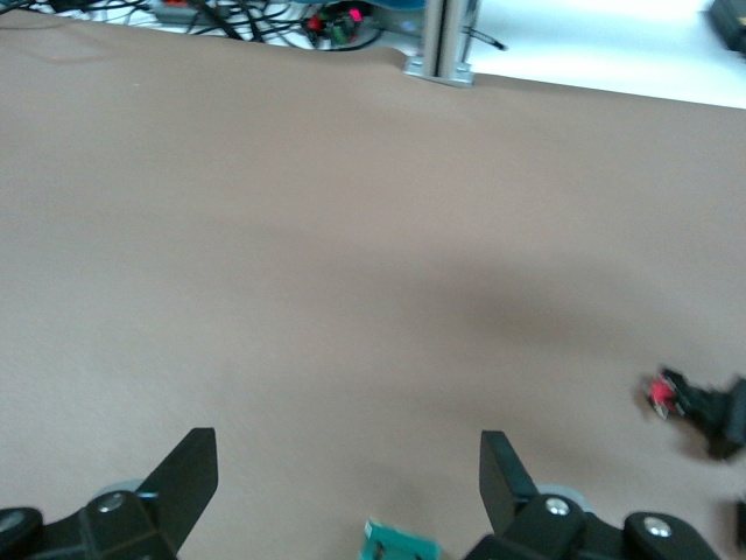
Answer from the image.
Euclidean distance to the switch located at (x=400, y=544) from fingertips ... 11.9 centimetres
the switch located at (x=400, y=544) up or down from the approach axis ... down
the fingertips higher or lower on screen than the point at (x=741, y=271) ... lower
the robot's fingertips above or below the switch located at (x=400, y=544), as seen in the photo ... above
